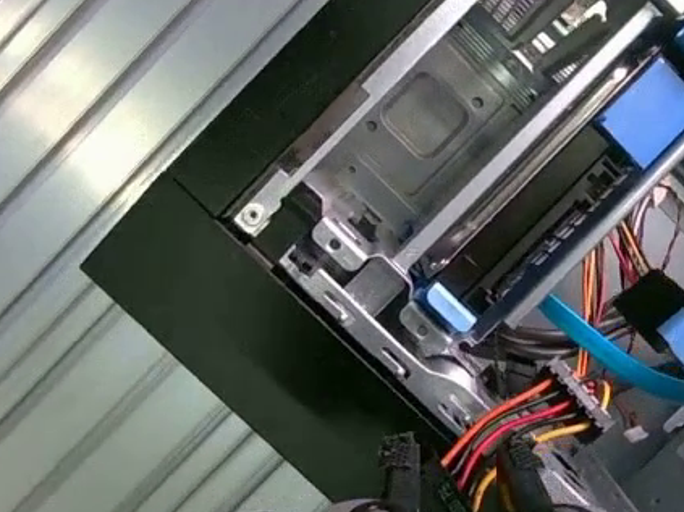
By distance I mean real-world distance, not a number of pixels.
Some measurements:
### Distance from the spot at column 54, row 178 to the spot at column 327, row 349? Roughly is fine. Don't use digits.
two hundred forty-three millimetres

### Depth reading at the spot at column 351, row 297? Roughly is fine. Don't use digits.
one hundred eighty-three millimetres

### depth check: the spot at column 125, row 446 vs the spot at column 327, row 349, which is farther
the spot at column 125, row 446

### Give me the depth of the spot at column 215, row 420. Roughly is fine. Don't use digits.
three hundred sixty-seven millimetres

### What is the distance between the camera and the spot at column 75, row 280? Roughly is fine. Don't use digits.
three hundred sixty-three millimetres

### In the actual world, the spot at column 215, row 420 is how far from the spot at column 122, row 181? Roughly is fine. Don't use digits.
one hundred forty millimetres

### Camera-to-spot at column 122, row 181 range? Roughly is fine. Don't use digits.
three hundred fifty-four millimetres

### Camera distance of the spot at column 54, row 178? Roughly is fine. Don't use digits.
three hundred fifty-six millimetres

